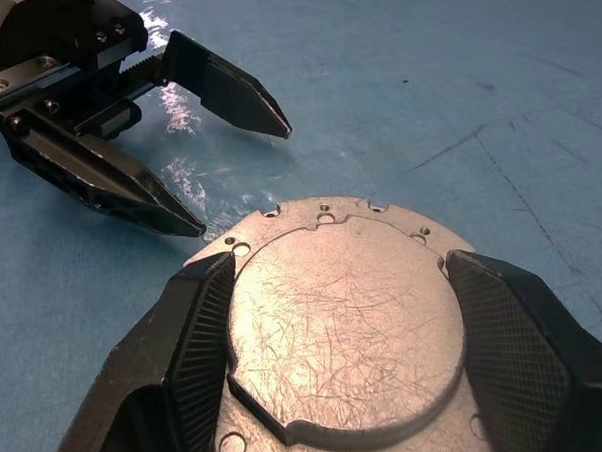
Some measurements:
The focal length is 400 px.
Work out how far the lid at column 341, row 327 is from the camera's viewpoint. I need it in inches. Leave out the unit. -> 3.7
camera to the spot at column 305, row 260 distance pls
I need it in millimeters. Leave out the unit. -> 108
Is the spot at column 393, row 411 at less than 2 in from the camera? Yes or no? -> no
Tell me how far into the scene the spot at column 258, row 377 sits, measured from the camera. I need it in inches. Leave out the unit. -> 3.3
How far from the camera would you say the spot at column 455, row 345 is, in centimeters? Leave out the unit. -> 9.1
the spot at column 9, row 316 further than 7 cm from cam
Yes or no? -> yes
